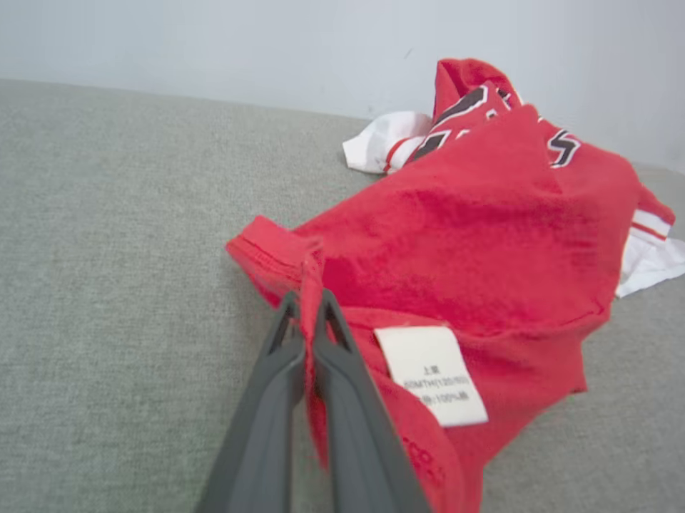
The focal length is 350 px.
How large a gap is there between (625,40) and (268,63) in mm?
597

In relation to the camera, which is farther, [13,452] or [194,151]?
[194,151]

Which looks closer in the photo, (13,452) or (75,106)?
(13,452)

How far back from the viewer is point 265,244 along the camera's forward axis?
0.419 ft

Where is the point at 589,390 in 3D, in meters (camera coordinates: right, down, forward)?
(0.116, 0.063, 0.178)

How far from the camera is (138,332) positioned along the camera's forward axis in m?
0.131

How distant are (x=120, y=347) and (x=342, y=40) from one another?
524 mm

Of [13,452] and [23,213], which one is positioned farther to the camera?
[23,213]

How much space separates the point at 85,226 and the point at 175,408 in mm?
102

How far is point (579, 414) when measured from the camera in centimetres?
16.9

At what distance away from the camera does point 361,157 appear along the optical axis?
0.808 feet

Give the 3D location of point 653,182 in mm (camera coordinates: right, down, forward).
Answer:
(364, -87, 442)

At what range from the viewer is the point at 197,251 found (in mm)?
165

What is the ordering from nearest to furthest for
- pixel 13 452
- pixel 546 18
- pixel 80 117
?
pixel 13 452, pixel 80 117, pixel 546 18

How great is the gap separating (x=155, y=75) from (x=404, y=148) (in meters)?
0.450

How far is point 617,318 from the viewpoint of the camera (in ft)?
0.718

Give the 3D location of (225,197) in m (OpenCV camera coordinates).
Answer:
(-0.067, -0.034, 0.196)

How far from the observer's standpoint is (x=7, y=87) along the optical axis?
0.798 feet

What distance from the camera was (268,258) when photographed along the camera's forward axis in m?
0.125

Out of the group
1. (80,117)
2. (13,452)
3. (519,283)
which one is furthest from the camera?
(80,117)

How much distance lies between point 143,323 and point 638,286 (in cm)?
29.4

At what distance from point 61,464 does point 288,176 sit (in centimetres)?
18.2

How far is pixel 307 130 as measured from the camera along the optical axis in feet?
0.942
